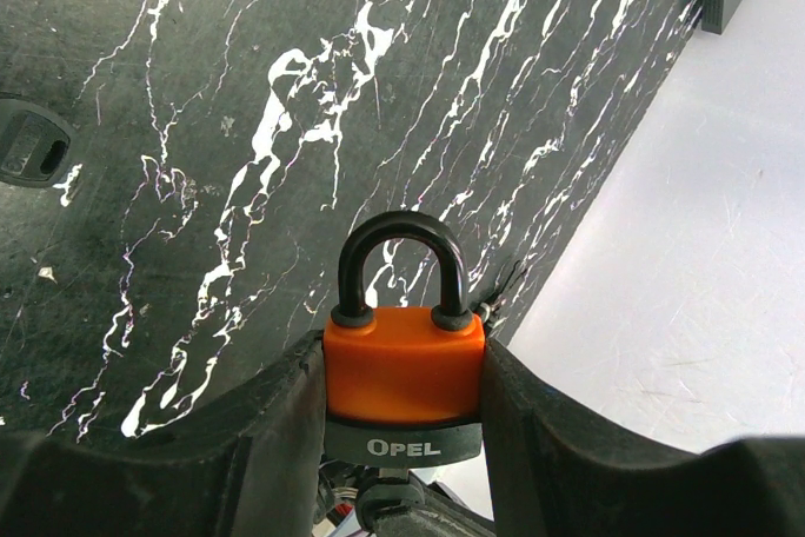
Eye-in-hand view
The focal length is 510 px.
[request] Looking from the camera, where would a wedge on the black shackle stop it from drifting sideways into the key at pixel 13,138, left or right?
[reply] left
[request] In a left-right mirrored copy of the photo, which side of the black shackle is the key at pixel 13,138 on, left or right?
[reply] right
